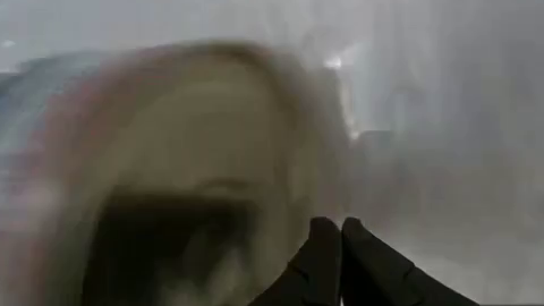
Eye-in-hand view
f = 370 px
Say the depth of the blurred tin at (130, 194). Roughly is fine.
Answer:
Estimated at 14 centimeters.
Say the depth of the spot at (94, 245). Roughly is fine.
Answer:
Estimated at 15 centimeters.
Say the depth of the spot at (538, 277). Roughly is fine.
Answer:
Estimated at 10 centimeters.
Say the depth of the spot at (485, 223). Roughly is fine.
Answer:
Estimated at 10 centimeters.
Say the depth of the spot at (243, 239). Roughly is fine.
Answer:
Estimated at 14 centimeters.
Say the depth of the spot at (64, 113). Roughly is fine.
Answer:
Estimated at 16 centimeters.
